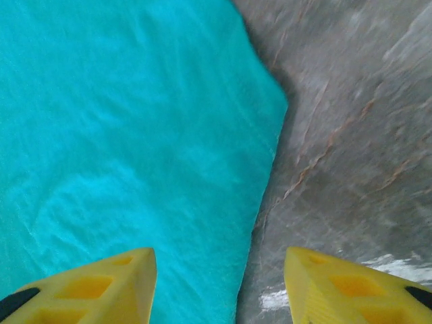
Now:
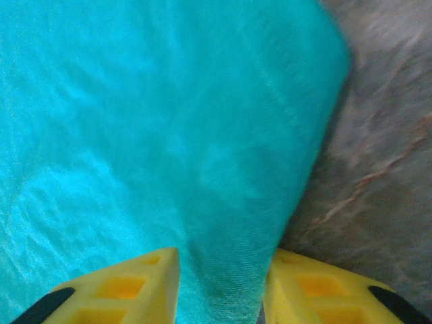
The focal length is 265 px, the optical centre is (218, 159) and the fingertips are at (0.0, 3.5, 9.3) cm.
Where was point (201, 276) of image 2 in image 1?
[205, 241]
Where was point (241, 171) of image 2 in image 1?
[230, 168]
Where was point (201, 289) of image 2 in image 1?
[205, 251]
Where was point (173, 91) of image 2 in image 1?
[181, 116]
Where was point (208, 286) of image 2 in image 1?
[210, 246]
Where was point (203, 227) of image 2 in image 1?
[205, 207]
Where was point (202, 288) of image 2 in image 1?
[205, 250]
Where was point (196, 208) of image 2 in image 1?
[200, 195]
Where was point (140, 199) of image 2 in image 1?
[158, 193]
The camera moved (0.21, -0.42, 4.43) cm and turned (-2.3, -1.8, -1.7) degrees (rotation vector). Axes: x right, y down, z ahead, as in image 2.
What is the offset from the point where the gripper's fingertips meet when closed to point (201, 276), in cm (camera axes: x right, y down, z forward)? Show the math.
Match in image 1: (205, 241)
Lens distortion: small
With the camera's turn undone = (205, 241) rotated by (2.3, 1.8, 1.7) degrees = (211, 229)
Shift in y = 229 - 276 = -47 px
Pixels from centre = 229 - 159 = 70 px
Depth = (focal length * move down - pixels from centre * move ahead) / shift = (265 * (-0.42) - 70 * 4.43) / (-47) = (-111.3 - 310.1) / (-47) = -421.4 / (-47) = 9.0 cm
Right of the camera = (x - centre x) * depth / focal length = (201 - 218) * 9.0 / 265 = -0.6 cm
Down from the camera = (y - centre y) * depth / focal length = (276 - 159) * 9.0 / 265 = 4.0 cm
Offset = (right, down, depth) - fingertips = (-0.6, 4.0, 9.0) - (0.0, 3.5, 9.3) = (-0.6, 0.5, -0.3) cm
Between the fingers? yes
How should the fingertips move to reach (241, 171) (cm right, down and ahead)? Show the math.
Match in image 1: (230, 168)
Lens distortion: small
With the camera's turn undone = (230, 168) rotated by (2.3, 1.8, 1.7) degrees = (238, 158)
Shift in y = 158 - 171 = -13 px
Pixels from centre = 158 - 159 = -1 px
Depth = (focal length * move down - pixels from centre * move ahead) / shift = (265 * (-0.42) - (-1) * 4.43) / (-13) = (-111.3 - (-4.43)) / (-13) = -106.87 / (-13) = 8.2 cm
Right of the camera = (x - centre x) * depth / focal length = (241 - 218) * 8.2 / 265 = 0.7 cm
Down from the camera = (y - centre y) * depth / focal length = (171 - 159) * 8.2 / 265 = 0.4 cm
Offset = (right, down, depth) - fingertips = (0.7, 0.4, 8.2) - (0.0, 3.5, 9.3) = (0.7, -3.1, -1.1) cm
Between the fingers? no
